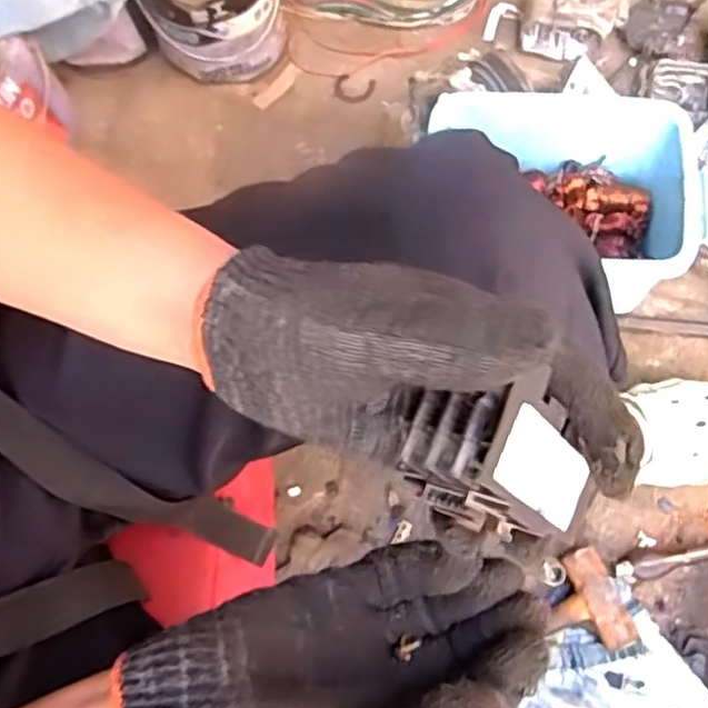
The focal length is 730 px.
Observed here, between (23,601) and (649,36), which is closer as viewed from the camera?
(23,601)

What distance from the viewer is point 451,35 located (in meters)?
1.00

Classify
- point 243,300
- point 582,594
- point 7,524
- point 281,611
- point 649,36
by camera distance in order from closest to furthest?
point 243,300 < point 281,611 < point 7,524 < point 582,594 < point 649,36

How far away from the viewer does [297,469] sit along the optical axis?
0.81 meters

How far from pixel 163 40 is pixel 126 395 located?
625 mm

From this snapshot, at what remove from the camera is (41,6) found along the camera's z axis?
2.882 ft

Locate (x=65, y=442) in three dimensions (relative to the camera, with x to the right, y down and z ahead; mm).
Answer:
(-168, 54, 450)

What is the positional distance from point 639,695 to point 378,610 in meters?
0.51

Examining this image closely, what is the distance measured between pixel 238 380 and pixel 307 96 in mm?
826

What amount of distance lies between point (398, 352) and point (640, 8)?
0.95m

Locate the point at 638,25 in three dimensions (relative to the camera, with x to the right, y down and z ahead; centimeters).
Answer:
(37.5, -43.1, 94.3)

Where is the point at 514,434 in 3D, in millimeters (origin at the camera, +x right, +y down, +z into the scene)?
(48, 24, 212)

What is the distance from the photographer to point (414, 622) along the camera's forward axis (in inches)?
11.40

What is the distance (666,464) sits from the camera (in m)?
0.69

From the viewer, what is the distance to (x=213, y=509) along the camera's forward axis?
576mm

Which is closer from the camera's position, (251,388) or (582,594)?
(251,388)

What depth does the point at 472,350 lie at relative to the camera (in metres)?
0.20

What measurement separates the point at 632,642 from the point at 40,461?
0.55m

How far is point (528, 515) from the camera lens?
22.0cm

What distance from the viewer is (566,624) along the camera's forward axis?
2.257ft

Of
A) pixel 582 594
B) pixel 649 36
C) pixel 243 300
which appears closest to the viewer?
pixel 243 300

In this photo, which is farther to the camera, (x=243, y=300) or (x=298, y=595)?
(x=298, y=595)

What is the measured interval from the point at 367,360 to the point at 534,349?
0.05m
